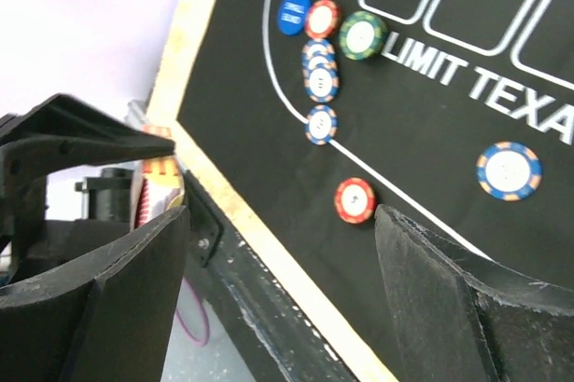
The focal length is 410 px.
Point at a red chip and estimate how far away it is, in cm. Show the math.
Position in the image: (324, 11)
Edge pixels: (317, 39), (329, 0)
Apparent span = √((329 - 317)² + (39 - 0)²) = 41 px
Real span ≈ 4.0 cm
Distance = focal length × real span / apparent span = 410 × 4.0 / 41 = 40.0 cm
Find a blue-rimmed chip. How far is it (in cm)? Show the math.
Position in the image: (508, 163)
Edge pixels: (509, 142), (509, 200)
Apparent span = 200 - 142 = 58 px
Real span ≈ 4.0 cm
Distance = focal length × real span / apparent span = 410 × 4.0 / 58 = 28.3 cm
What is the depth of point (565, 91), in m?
0.256
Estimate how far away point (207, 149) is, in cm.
57.0
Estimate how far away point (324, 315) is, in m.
0.393
